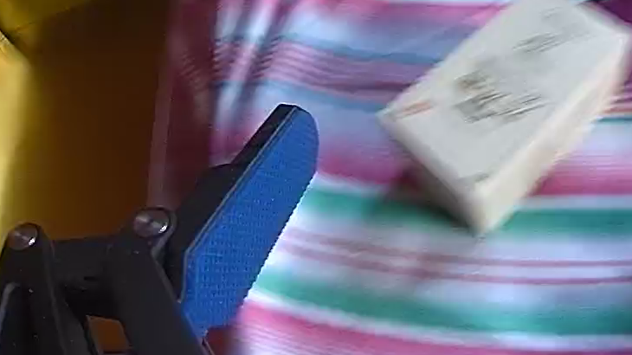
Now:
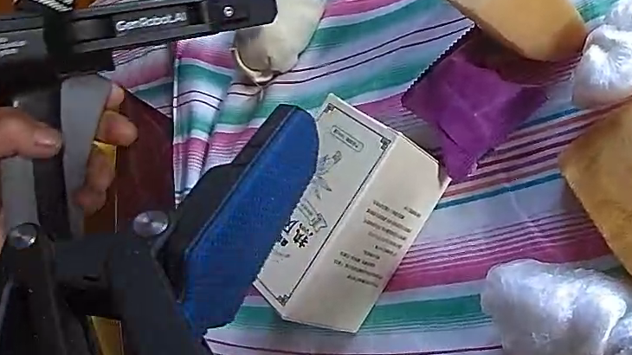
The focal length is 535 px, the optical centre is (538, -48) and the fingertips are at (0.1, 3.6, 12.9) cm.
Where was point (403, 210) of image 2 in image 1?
[590, 112]
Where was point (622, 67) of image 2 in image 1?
out of view
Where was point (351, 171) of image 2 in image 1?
[581, 57]
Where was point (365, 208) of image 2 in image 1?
[583, 97]
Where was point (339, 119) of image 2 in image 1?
[559, 5]
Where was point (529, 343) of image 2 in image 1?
out of view
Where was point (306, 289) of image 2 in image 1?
[509, 171]
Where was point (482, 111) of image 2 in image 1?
out of view
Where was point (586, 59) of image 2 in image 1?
out of view
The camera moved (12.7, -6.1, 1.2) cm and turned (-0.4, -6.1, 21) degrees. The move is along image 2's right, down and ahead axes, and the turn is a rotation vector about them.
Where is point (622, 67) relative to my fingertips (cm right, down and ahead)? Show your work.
Match in image 1: out of view, so can't triangulate
Depth ≈ 20.2 cm
Right of the camera ≈ 3.2 cm
Down from the camera ≈ 4.5 cm
Offset = (right, down, depth) - fingertips = (3.2, 4.5, 20.2) - (0.1, 3.6, 12.9) = (3.1, 0.9, 7.3) cm
Would the fingertips close on that exact spot? no
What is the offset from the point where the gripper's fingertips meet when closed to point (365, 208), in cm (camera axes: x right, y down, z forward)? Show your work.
Match in image 1: (583, 97)
Lens distortion: too large to triangulate
Depth ≈ 18.8 cm
Right of the camera ≈ -6.9 cm
Down from the camera ≈ 10.3 cm
Offset = (right, down, depth) - fingertips = (-6.9, 10.3, 18.8) - (0.1, 3.6, 12.9) = (-7.0, 6.7, 5.9) cm
Would the fingertips close on that exact spot? no
